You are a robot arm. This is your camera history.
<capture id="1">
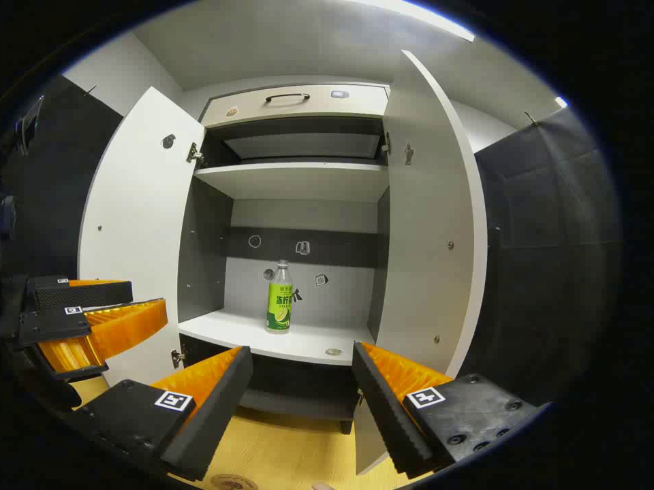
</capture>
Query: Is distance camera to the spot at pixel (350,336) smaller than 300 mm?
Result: Nope
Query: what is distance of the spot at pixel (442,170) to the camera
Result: 191 mm
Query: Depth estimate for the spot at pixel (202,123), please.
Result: 457 mm
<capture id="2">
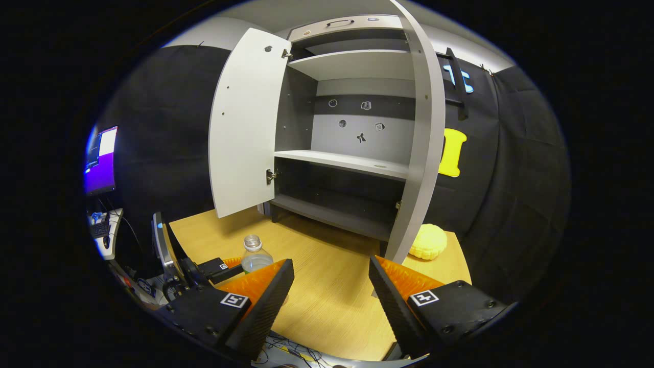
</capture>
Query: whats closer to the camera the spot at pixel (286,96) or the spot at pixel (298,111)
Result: The spot at pixel (286,96)
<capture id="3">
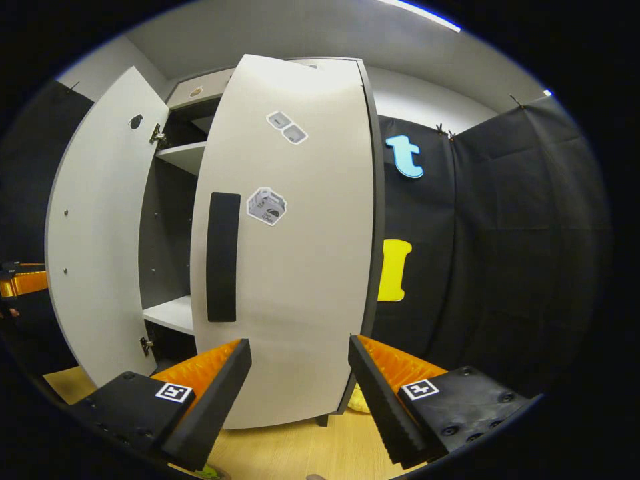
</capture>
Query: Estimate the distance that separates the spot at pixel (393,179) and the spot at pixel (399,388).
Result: 1000 mm
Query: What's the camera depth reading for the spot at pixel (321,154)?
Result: 299 mm
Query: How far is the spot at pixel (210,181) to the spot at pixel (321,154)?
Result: 174 mm
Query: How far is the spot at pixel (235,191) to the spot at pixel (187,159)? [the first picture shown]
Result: 216 mm
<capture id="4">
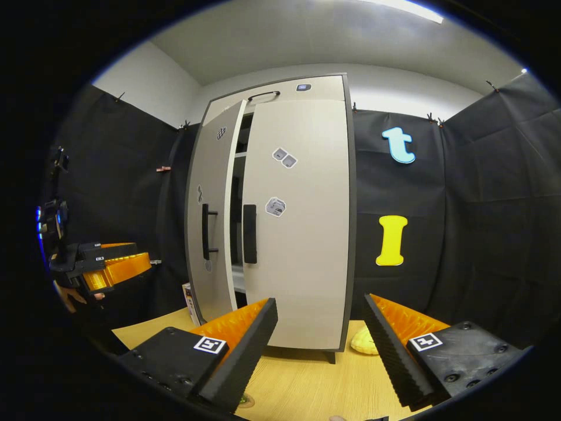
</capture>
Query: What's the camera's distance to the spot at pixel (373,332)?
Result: 90 mm
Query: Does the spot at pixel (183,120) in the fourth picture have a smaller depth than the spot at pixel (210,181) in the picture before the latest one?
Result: Nope
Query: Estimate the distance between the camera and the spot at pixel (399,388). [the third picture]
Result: 70 mm
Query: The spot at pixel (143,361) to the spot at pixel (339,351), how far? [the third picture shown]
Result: 502 mm
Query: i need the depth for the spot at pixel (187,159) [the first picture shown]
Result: 419 mm
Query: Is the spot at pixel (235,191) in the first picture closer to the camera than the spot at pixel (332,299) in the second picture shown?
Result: Nope
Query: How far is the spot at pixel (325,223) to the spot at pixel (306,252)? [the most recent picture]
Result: 85 mm
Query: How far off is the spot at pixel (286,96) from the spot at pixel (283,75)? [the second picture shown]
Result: 105 mm
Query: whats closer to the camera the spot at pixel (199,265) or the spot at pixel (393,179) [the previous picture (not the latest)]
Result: The spot at pixel (199,265)
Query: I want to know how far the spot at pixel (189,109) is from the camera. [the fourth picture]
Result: 1431 mm
